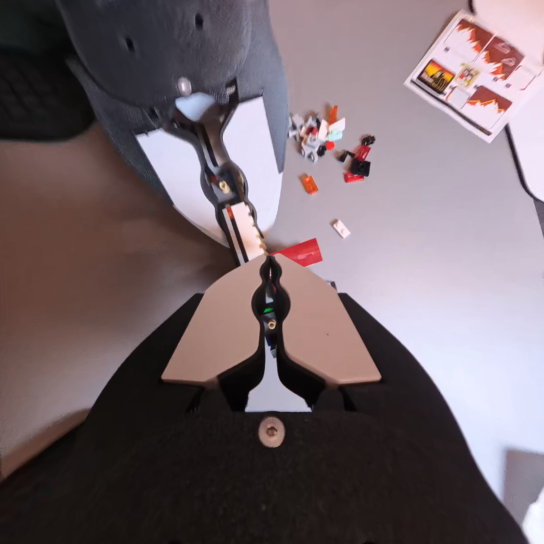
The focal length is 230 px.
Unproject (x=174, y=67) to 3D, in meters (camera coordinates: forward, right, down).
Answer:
(0.100, -0.043, -0.090)

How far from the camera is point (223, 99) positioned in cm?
11.3

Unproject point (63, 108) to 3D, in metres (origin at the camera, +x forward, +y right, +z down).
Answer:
(0.217, -0.199, -0.156)

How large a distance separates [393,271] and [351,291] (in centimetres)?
4.4

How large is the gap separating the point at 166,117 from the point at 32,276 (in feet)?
0.78

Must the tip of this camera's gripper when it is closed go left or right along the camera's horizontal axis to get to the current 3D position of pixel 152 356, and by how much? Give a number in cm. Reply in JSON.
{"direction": "left", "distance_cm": 3.6}

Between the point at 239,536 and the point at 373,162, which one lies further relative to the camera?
the point at 373,162

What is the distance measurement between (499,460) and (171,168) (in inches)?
14.13

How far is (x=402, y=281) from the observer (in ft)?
0.71

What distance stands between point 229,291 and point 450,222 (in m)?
0.23

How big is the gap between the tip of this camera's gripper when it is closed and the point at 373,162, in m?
0.16

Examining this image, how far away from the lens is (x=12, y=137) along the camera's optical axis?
231 mm

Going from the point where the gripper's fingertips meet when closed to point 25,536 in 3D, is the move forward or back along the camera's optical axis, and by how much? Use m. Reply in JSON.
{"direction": "back", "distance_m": 0.105}

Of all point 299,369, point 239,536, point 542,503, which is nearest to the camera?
point 239,536

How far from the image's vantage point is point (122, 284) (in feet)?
0.75

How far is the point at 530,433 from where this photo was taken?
0.21m

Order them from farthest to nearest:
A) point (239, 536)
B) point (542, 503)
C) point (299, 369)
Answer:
point (542, 503)
point (299, 369)
point (239, 536)

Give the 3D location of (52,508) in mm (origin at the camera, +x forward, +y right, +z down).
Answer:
(42, -41, 44)

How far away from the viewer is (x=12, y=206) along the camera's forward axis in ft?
0.77

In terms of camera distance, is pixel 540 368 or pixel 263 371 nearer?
pixel 263 371

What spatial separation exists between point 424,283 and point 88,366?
337 millimetres

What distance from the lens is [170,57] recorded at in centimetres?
9.8

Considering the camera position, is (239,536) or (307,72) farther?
(307,72)

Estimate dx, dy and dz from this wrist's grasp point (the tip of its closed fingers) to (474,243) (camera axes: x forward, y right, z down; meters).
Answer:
(0.068, 0.189, -0.018)

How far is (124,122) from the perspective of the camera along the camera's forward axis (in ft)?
0.38

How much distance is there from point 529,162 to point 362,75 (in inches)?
6.77

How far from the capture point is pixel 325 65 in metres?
0.22
